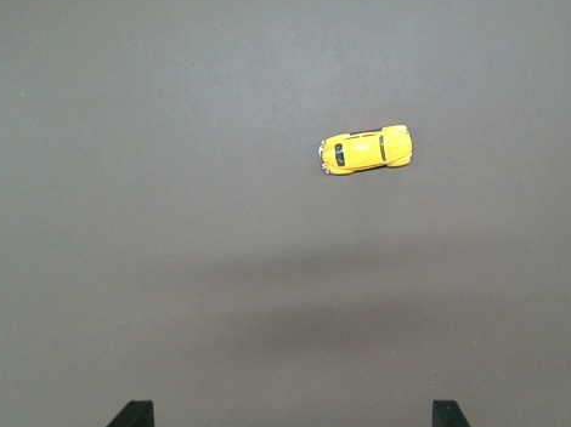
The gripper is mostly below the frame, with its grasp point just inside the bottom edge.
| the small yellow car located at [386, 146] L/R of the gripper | right |
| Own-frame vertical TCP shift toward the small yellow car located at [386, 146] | up |
